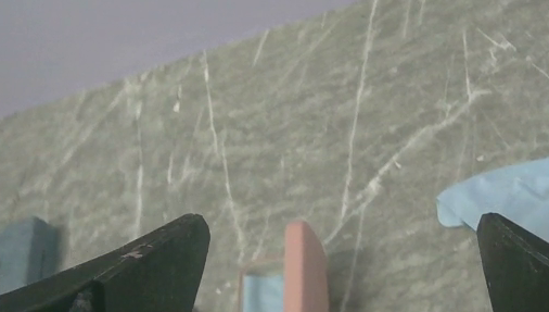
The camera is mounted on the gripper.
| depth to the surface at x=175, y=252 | 130 millimetres |
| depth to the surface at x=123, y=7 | 621 millimetres |
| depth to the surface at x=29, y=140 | 713 millimetres |
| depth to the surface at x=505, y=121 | 418 millimetres |
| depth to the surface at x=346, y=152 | 477 millimetres |
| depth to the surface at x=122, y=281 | 104 millimetres |
